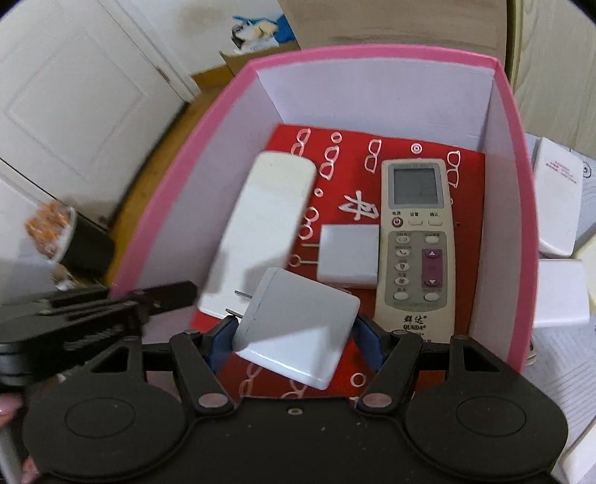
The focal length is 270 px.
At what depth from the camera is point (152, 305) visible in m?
0.159

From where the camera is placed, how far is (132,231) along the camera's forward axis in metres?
0.962

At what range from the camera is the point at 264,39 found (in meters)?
0.704

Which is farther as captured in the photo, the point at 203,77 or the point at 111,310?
the point at 203,77

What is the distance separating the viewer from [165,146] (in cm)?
112.4

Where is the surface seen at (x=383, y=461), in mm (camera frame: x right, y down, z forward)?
(16, 37, 39)

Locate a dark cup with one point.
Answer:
[51, 231]

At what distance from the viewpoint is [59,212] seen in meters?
0.763

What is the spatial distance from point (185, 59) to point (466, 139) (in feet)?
4.690

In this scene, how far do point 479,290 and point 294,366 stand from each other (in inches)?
5.02

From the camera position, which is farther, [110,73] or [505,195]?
[110,73]

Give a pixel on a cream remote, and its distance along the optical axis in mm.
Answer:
[415,238], 180 mm

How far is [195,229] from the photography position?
20.3cm

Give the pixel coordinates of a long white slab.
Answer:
[260,231]

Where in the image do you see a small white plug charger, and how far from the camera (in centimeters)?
(348,256), 18.7 centimeters

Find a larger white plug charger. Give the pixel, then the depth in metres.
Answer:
[298,319], 0.131 metres

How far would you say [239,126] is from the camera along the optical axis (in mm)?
217

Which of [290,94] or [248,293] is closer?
[248,293]

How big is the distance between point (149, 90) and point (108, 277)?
35.12 inches

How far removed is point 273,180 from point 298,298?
11.9 cm

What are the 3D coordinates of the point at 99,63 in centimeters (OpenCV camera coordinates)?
(-83.6, -84.1, 73.9)

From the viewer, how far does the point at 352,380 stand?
0.173m
